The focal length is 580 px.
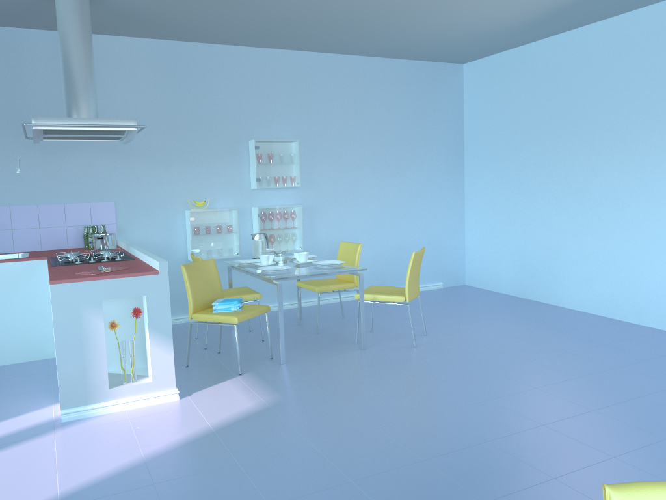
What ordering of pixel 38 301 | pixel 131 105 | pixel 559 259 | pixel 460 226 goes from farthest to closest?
pixel 460 226
pixel 559 259
pixel 131 105
pixel 38 301

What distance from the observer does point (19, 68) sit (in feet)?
14.9

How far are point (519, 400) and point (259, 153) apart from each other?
3.24 metres

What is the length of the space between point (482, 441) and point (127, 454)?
5.32ft

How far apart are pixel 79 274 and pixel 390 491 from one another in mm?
2042

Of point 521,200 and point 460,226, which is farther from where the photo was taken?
point 460,226

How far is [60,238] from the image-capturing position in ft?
15.6

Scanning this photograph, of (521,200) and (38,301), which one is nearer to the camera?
(38,301)

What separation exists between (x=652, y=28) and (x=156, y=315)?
421 cm

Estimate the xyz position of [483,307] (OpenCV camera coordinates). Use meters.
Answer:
(1.43, 0.55, 5.47)

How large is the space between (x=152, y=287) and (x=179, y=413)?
0.70 m

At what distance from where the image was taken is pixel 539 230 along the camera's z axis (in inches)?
220

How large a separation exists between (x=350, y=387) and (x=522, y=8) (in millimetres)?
3178

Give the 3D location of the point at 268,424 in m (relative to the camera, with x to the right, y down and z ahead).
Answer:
(-0.33, 0.88, 2.91)

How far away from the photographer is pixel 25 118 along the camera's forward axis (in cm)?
458

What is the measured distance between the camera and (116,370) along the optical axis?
3.48 meters

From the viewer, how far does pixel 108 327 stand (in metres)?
3.44

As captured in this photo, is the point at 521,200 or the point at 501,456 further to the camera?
the point at 521,200

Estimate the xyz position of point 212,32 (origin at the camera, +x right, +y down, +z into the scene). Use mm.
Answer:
(-1007, -1816, 4813)

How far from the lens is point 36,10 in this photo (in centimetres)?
410

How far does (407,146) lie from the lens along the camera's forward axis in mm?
6210

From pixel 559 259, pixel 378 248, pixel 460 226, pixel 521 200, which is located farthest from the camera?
pixel 460 226

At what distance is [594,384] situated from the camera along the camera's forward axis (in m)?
3.33
